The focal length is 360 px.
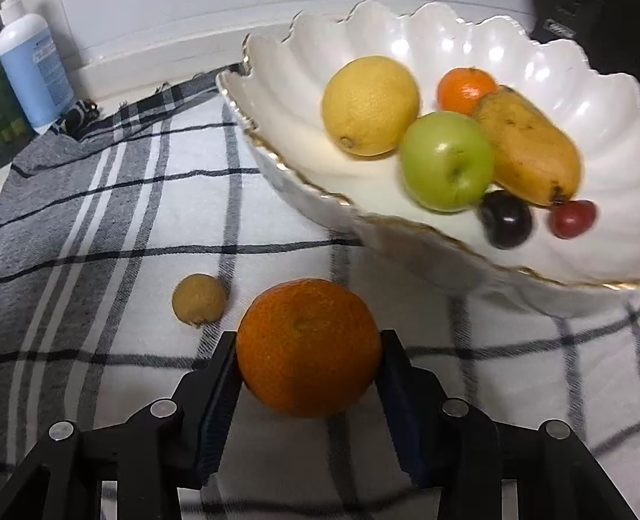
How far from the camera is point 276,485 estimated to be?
110 mm

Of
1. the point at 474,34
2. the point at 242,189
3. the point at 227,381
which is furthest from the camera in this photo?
the point at 474,34

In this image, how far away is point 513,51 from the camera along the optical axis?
23.1 cm

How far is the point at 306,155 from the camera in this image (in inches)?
7.42

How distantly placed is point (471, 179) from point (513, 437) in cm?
11.4

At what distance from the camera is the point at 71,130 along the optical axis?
0.246 meters

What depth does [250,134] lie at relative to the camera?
0.113 meters

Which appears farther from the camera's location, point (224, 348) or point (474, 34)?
point (474, 34)

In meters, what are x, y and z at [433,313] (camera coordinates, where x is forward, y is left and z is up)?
(0.150, -0.049, -0.023)

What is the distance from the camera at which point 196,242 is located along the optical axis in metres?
0.182

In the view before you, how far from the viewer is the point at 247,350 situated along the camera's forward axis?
100mm

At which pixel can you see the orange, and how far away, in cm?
[309, 347], 9.5 cm

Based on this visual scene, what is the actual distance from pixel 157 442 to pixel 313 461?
2.78 inches

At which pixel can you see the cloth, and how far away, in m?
(128, 218), 0.196 m

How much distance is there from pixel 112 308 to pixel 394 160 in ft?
0.574

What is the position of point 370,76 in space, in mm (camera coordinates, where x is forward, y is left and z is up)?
(170, -27, 96)

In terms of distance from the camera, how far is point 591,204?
0.150 m

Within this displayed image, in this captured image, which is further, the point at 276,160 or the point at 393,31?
the point at 393,31

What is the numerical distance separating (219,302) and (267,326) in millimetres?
51
